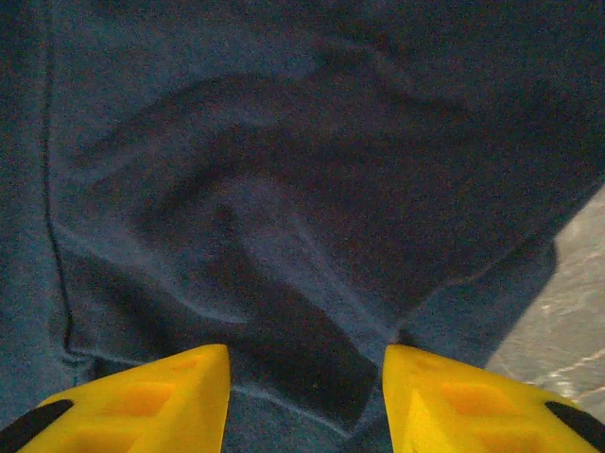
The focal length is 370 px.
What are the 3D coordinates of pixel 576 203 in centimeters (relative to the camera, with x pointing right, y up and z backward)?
(7.2, 0.5, -9.7)

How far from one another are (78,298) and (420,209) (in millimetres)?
106

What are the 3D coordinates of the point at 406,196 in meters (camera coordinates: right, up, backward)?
(0.027, 0.007, -0.097)

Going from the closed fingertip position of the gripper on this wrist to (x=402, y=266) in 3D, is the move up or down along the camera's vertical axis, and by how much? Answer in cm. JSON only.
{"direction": "up", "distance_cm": 2.4}

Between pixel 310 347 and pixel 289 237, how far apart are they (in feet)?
0.11

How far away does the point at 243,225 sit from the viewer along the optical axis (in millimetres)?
106

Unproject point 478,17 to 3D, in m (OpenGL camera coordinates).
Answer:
(0.043, 0.051, -0.091)

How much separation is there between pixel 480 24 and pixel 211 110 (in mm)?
73

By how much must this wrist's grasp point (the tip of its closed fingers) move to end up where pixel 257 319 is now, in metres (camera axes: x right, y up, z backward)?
(-0.015, 0.007, -0.016)

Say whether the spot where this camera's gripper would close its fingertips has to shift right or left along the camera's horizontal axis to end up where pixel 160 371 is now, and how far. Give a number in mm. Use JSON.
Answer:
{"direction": "left", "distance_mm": 30}

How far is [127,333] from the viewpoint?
0.11 meters

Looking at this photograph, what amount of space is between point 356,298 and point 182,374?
4.8 centimetres

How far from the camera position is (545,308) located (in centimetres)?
10.6

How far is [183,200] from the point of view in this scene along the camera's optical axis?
10.6 cm

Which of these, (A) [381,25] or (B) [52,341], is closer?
(A) [381,25]

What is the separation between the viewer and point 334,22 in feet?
0.30

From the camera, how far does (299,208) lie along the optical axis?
0.329 ft

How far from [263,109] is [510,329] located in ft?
0.31

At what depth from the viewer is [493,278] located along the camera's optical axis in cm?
10.1

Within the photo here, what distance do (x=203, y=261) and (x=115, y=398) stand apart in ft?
0.15

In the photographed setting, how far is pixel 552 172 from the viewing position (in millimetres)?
95

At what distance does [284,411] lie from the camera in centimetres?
12.3

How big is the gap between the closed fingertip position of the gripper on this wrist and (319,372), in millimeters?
21

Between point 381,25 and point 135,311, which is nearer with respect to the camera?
point 381,25
